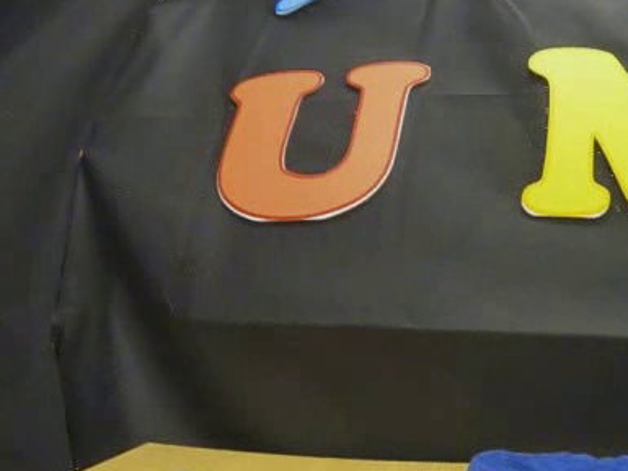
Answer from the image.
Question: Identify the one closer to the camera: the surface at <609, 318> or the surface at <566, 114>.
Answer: The surface at <609, 318>.

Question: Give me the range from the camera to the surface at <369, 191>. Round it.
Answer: 0.69 m.

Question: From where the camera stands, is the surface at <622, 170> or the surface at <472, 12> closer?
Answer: The surface at <622, 170>.

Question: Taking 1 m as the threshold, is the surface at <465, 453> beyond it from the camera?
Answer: No.

